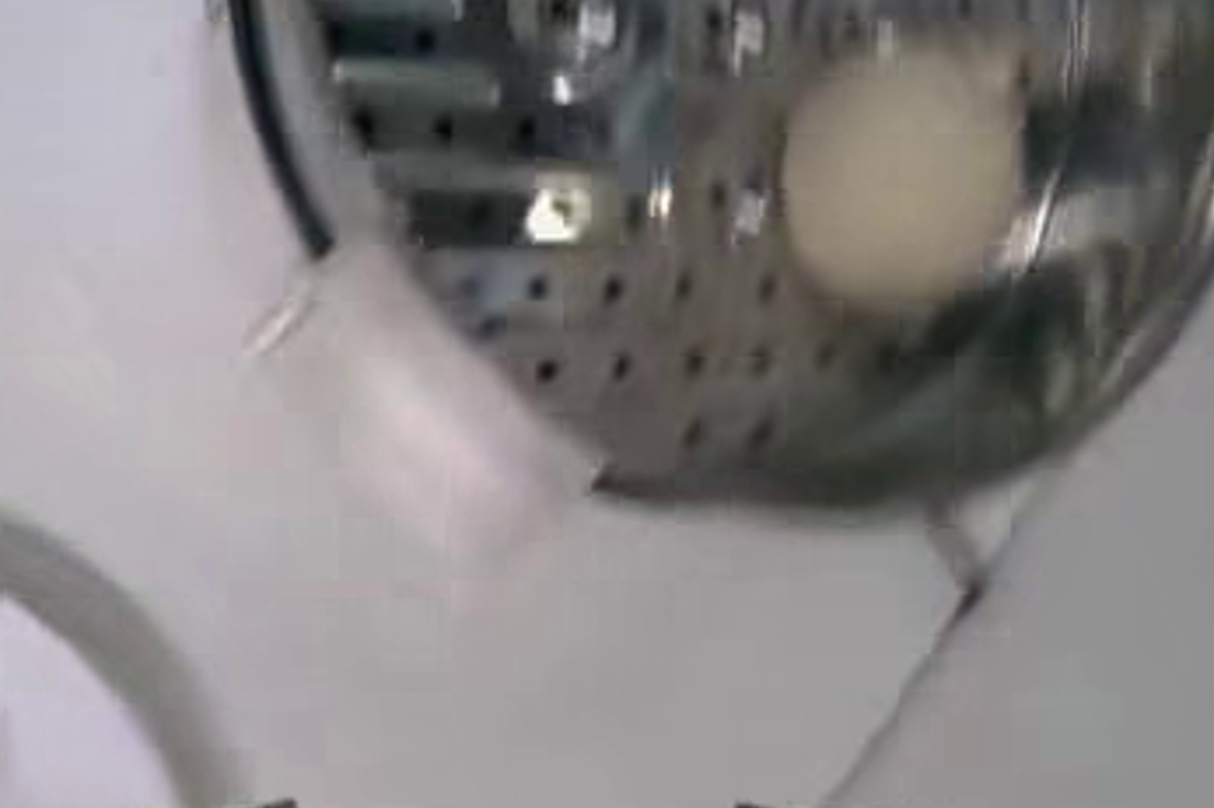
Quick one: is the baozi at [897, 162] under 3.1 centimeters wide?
no
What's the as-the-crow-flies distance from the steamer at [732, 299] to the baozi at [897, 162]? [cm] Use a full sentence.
In the real scene, the steamer at [732, 299] and the baozi at [897, 162] are separated by 6.0 centimeters, point to point.
